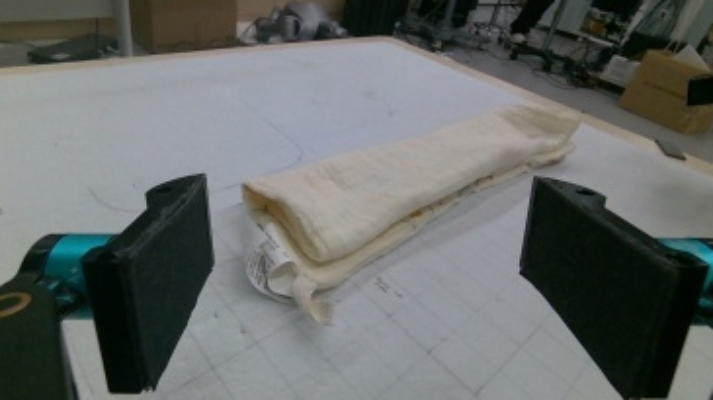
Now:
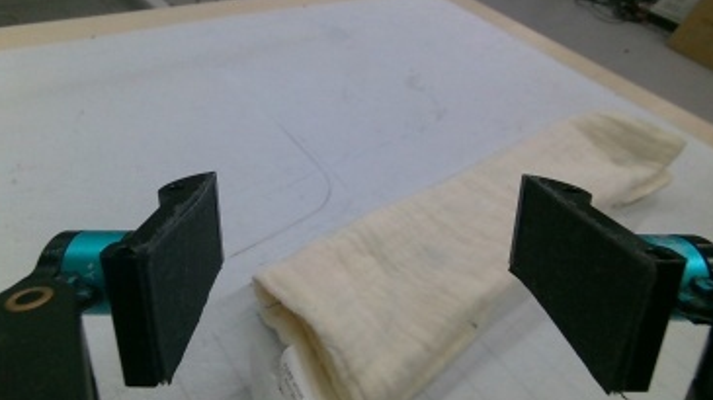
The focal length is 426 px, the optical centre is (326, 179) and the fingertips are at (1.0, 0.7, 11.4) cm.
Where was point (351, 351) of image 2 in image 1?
[314, 217]
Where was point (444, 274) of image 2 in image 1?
[386, 187]
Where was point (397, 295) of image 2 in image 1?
[350, 200]
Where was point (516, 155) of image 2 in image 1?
[448, 129]
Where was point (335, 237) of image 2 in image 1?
[304, 167]
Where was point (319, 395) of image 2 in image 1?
[289, 247]
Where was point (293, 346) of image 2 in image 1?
[272, 223]
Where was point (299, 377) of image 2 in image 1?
[276, 238]
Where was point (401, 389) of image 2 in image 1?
[352, 246]
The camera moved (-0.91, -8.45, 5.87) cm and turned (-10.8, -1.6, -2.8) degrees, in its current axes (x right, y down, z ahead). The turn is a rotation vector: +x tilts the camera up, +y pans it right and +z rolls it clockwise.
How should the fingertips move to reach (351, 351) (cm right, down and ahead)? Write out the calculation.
Match in image 1: (314, 217)
Lens distortion: small
With the camera's turn undone = (314, 217) rotated by (10.8, 1.6, 2.8) degrees = (326, 136)
Parallax in y = 136 - 351 = -215 px
Pixels from centre = 136 - 179 = -43 px
Depth = (focal length * move down - pixels from centre * move ahead) / parallax = (426 * (-8.45) - (-43) * 5.87) / (-215) = (-3599.7 - (-252.41)) / (-215) = -3347.29 / (-215) = 15.6 cm
Right of the camera = (x - centre x) * depth / focal length = (351 - 326) * 15.6 / 426 = 0.9 cm
Down from the camera = (y - centre y) * depth / focal length = (351 - 179) * 15.6 / 426 = 6.3 cm
Offset = (right, down, depth) - fingertips = (0.9, 6.3, 15.6) - (1.0, 0.7, 11.4) = (-0.1, 5.6, 4.2) cm
Between the fingers? no
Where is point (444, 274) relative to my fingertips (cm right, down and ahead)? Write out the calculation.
Match in image 1: (386, 187)
Lens distortion: small
With the camera's turn undone = (386, 187) rotated by (10.8, 1.6, 2.8) degrees = (401, 109)
Parallax in y = 109 - 274 = -165 px
Pixels from centre = 109 - 179 = -70 px
Depth = (focal length * move down - pixels from centre * move ahead) / parallax = (426 * (-8.45) - (-70) * 5.87) / (-165) = (-3599.7 - (-410.9)) / (-165) = -3188.8 / (-165) = 19.3 cm
Right of the camera = (x - centre x) * depth / focal length = (444 - 326) * 19.3 / 426 = 5.3 cm
Down from the camera = (y - centre y) * depth / focal length = (274 - 179) * 19.3 / 426 = 4.3 cm
Offset = (right, down, depth) - fingertips = (5.3, 4.3, 19.3) - (1.0, 0.7, 11.4) = (4.3, 3.6, 7.9) cm
Between the fingers? no
